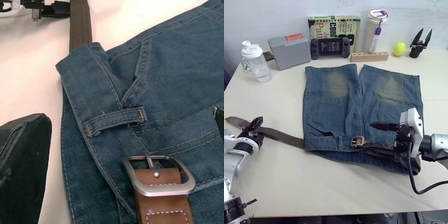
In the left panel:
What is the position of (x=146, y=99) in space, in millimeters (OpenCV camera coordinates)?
(33, -13, 231)

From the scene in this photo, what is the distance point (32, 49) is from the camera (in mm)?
340

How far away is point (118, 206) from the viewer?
0.535 ft

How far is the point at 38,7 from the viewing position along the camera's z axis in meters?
0.339

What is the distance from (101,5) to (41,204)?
36.2cm

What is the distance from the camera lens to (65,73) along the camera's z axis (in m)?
0.251

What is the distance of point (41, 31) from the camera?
367 mm

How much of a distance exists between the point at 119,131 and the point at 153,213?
3.02 inches

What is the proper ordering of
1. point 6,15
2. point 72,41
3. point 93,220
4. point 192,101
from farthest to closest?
point 6,15
point 72,41
point 192,101
point 93,220

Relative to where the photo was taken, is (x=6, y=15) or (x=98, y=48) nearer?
(x=98, y=48)

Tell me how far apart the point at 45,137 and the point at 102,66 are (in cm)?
16.6

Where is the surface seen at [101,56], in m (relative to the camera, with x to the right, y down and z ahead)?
(-0.012, -0.062, 0.262)

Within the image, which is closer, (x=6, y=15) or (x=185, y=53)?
(x=185, y=53)

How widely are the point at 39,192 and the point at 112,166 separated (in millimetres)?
101

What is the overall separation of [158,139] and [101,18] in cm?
23.5

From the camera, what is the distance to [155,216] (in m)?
0.143

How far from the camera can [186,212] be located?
142 mm

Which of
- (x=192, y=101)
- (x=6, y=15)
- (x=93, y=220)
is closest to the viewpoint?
(x=93, y=220)

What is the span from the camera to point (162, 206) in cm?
14.5

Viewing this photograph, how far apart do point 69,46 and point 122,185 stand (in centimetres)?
19.5

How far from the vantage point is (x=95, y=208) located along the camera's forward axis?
167 mm

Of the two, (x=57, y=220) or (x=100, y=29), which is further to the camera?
(x=100, y=29)

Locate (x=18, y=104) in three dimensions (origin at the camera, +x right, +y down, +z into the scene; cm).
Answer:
(-10.4, -0.8, 26.8)
